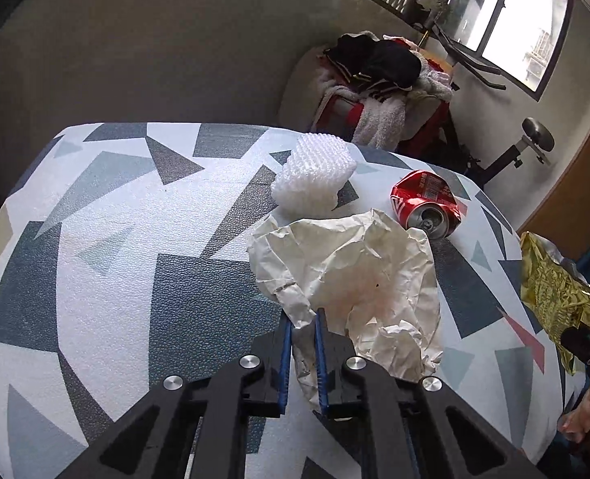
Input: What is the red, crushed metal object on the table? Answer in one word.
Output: Can
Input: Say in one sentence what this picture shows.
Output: A gripper is reaching toward crumpled paper on a table with a geometric-patterned cover, with bubble wrap and a crushed red can nearby.
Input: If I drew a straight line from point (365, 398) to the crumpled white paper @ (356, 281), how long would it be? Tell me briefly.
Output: The distance is about 0.073m.
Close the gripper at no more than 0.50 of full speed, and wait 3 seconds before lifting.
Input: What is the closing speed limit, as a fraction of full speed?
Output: The closing speed limit is 0.50 of full speed.
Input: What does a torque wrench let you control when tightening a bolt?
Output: How much turning force is applied
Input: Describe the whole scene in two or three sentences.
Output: A table covered in a white, grey and blue geometric pattern holds crumpled paper, a piece of bubble wrap and a crushed red can, with a black gripper in front. A crinkled gold wrapper is at the right edge. Behind the table are a pile of clothes, an exercise bike and a window.
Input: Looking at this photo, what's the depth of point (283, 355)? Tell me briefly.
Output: 0.083m, roughly.
